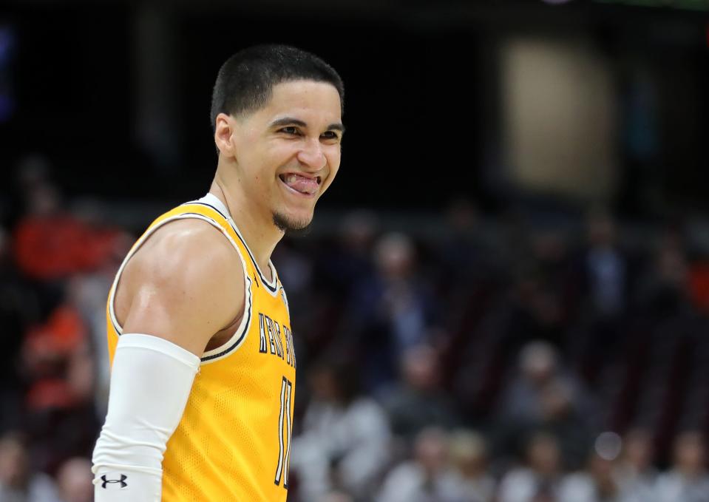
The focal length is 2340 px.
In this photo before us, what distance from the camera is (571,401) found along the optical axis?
64.1ft

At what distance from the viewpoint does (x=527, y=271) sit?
76.9 ft

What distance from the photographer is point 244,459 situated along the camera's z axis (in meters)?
5.21

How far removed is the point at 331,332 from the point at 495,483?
13.4 feet

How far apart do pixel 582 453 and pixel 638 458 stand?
596 millimetres

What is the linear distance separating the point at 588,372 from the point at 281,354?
57.1ft

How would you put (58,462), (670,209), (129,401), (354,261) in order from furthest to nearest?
(670,209) → (354,261) → (58,462) → (129,401)

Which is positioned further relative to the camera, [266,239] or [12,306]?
[12,306]

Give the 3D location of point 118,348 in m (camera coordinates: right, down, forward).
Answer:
(-0.48, 0.20, 4.80)

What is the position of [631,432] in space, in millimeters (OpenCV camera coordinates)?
(2416, 1583, 20484)

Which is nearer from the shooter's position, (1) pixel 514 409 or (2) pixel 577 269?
(1) pixel 514 409

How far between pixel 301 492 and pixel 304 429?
1.97 meters

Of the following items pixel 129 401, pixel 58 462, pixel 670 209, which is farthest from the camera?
pixel 670 209

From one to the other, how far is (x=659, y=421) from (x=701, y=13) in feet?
19.9

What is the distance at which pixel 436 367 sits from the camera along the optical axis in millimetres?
20766

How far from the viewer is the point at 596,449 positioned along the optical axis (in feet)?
62.7

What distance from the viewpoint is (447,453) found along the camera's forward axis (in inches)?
687

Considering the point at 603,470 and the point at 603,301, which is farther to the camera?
the point at 603,301

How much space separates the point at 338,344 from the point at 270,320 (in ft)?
50.1

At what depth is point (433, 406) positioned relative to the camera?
1895 cm

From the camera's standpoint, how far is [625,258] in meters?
26.1

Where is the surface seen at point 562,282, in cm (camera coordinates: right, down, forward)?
(219, 33, 2464)

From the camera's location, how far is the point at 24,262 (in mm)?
20937
